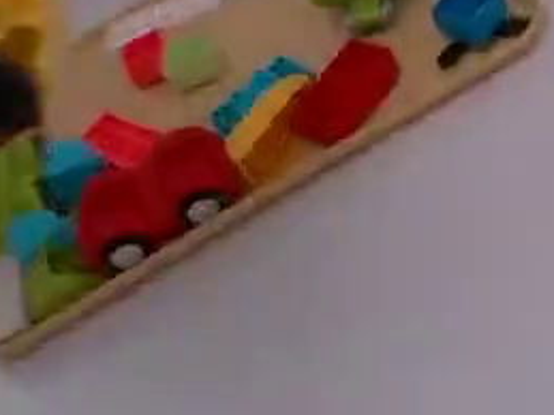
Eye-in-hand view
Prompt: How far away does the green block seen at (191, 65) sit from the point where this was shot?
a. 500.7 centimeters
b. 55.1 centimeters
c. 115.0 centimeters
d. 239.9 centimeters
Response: b

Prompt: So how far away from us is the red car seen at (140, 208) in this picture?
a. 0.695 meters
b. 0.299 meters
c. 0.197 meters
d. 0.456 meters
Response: d

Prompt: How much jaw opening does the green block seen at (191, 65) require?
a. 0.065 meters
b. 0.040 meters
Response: b

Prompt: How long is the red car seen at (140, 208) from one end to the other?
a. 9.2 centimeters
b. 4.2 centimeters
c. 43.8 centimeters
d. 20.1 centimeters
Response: a

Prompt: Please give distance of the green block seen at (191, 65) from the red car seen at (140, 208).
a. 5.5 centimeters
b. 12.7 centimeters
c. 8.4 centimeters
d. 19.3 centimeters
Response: b

